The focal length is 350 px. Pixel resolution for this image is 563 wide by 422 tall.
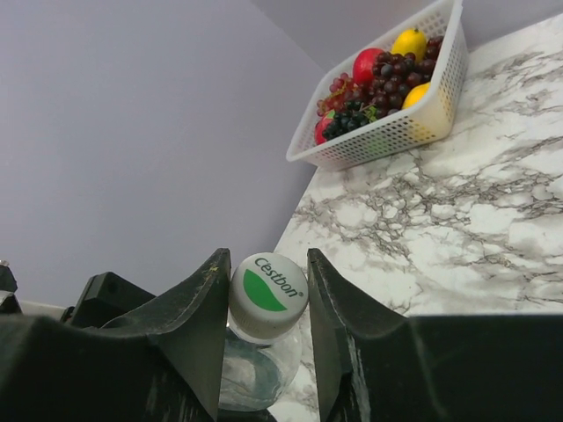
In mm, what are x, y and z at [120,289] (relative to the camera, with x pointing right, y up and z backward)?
(-108, -51, -226)

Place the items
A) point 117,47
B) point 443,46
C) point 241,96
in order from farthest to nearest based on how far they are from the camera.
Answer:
1. point 241,96
2. point 117,47
3. point 443,46

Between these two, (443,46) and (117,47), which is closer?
(443,46)

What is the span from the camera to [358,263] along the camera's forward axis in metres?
0.547

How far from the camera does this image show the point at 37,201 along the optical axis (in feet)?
1.923

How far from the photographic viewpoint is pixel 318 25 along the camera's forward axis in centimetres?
75.0

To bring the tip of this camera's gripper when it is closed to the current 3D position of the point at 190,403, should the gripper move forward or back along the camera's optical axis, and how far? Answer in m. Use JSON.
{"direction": "back", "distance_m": 0.069}

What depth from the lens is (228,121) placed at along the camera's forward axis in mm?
754

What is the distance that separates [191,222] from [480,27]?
0.641 m

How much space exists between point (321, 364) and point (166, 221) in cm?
64.8

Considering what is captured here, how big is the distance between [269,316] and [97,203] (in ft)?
2.004

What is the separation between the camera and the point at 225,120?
2.466 feet

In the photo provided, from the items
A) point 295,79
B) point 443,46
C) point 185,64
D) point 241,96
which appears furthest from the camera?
point 295,79

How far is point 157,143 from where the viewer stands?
684 mm

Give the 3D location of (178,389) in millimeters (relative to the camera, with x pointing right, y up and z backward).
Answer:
(-22, -36, -70)

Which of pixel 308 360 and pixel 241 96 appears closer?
pixel 308 360

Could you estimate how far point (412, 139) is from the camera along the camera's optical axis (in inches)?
21.89

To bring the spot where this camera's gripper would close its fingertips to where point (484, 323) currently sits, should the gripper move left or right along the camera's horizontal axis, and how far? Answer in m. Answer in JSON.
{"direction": "right", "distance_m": 0.026}

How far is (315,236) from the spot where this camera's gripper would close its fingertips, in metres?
0.536

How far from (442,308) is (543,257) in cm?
11.5

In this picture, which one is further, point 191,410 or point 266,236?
point 266,236

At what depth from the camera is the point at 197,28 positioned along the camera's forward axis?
717mm

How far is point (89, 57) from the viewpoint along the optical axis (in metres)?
0.622

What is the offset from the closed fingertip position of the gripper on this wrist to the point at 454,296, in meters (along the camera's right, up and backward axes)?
(0.202, -0.077, -0.245)

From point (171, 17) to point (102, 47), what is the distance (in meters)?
0.154

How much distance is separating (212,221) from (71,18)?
0.449m

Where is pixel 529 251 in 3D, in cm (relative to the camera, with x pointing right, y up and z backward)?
(25.7, -4.1, -35.7)
